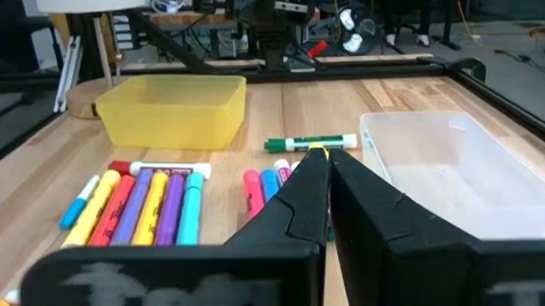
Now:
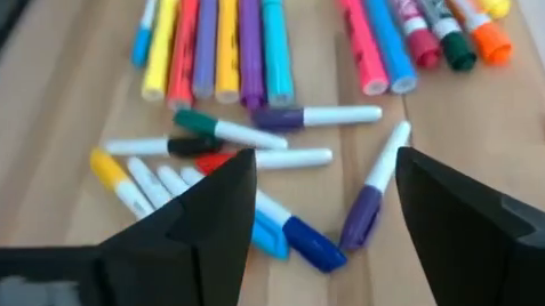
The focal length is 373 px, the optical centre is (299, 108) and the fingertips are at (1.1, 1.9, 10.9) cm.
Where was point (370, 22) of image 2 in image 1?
[265, 203]
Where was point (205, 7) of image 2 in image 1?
[138, 187]
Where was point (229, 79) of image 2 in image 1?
[144, 238]
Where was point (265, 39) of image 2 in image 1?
[182, 212]
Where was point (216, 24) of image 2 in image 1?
[144, 199]
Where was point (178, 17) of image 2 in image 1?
[113, 193]
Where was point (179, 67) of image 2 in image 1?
[103, 229]
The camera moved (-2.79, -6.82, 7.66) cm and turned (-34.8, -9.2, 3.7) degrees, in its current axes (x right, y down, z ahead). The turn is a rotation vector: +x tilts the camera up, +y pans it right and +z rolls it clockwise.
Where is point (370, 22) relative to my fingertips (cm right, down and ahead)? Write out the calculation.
Match in image 1: (265, 203)
Lens distortion: small
Without the rotation = (265, 203) rotated by (34.8, 9.2, -3.7) degrees = (325, -32)
Parallax in y = -32 − 22 = -54 px
Pixels from centre = -32 − 108 = -140 px
Depth = (focal length × move down − pixels from centre × move ahead) ÷ parallax = (373 × (-6.82) − (-140) × 7.66) ÷ (-54) = (-2543.86 − (-1072.4)) ÷ (-54) = -1471.46 ÷ (-54) = 27.2 cm
Right of the camera = (x − centre x) × depth ÷ focal length = (370 − 299) × 27.2 ÷ 373 = 5.2 cm
Down from the camera = (y − centre y) × depth ÷ focal length = (22 − 108) × 27.2 ÷ 373 = -6.3 cm
From the fingertips = (right, down, depth) − fingertips = (5.2, -6.3, 27.2) − (1.1, 1.9, 10.9) = (4.1, -8.2, 16.3) cm
Between the fingers? no
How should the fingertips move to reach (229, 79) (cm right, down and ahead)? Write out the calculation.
Match in image 1: (144, 238)
Lens distortion: small
Without the rotation = (144, 238) rotated by (34.8, 9.2, -3.7) degrees = (215, 10)
Parallax in y = 10 − 79 = -69 px
Pixels from centre = 10 − 108 = -98 px
Depth = (focal length × move down − pixels from centre × move ahead) ÷ parallax = (373 × (-6.82) − (-98) × 7.66) ÷ (-69) = (-2543.86 − (-750.68)) ÷ (-69) = -1793.18 ÷ (-69) = 26.0 cm
Right of the camera = (x − centre x) × depth ÷ focal length = (229 − 299) × 26.0 ÷ 373 = -4.9 cm
Down from the camera = (y − centre y) × depth ÷ focal length = (79 − 108) × 26.0 ÷ 373 = -2.0 cm
From the fingertips = (right, down, depth) − fingertips = (-4.9, -2.0, 26.0) − (1.1, 1.9, 10.9) = (-6.0, -3.9, 15.1) cm
Between the fingers? no
